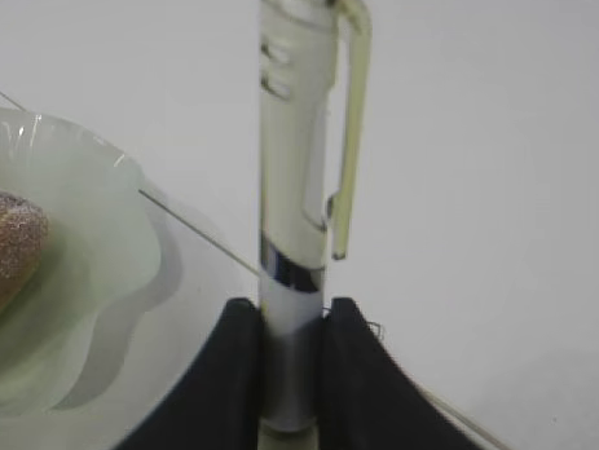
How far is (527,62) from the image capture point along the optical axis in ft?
1.888

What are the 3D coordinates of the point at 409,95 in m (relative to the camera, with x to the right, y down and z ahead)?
(0.091, -0.108, 0.522)

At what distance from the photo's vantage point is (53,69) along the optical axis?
512mm

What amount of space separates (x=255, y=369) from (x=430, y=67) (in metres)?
0.500

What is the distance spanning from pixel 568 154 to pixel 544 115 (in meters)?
0.050

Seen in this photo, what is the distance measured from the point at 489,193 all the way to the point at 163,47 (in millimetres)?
305

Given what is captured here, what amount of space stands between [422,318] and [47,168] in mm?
234

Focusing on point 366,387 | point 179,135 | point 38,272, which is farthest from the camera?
point 179,135

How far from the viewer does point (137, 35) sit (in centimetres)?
56.1

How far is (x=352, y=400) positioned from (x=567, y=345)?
30.5cm

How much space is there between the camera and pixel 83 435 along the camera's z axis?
29.5 cm

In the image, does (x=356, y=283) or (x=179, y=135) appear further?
(x=179, y=135)

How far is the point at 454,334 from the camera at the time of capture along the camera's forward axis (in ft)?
1.157

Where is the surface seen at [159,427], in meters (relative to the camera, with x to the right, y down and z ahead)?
(-0.017, 0.024, 0.079)

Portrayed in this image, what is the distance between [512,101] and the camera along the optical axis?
0.527 meters

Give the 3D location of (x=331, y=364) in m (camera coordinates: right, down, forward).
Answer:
(0.005, 0.021, 0.097)

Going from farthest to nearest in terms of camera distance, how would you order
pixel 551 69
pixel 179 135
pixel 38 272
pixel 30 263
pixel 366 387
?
pixel 551 69 > pixel 179 135 > pixel 38 272 > pixel 30 263 > pixel 366 387

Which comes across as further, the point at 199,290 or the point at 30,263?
the point at 199,290

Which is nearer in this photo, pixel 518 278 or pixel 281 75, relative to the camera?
pixel 281 75

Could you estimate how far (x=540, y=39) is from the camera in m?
0.611

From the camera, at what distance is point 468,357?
0.343 meters

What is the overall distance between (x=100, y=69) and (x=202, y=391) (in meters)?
0.480

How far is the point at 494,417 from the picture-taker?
31.9 cm
